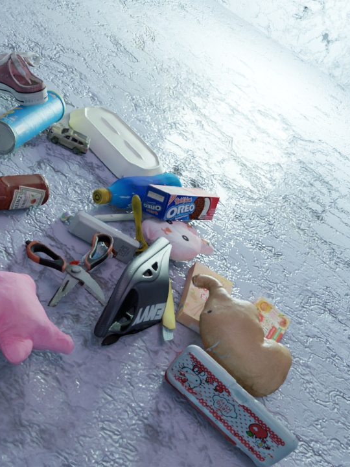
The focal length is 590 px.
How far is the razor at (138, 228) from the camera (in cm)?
110.5
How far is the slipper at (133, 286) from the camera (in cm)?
95.5
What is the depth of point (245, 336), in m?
0.933
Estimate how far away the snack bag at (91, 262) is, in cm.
99.8
